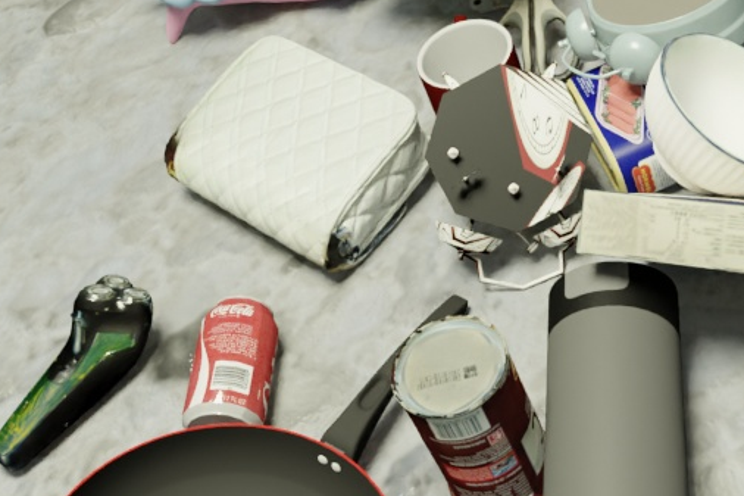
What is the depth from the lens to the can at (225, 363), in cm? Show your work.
Edge pixels: (241, 297), (225, 423)
Physical size parallel to the image plane ≈ 8.5 cm
Size in the image = sqrt((241 - 225)^2 + (423 - 297)^2) = 127 px
Focal length ≈ 1350 px
Depth = focal length * physical size / size in the image = 1350 * 8.5 / 127 = 90.4 cm
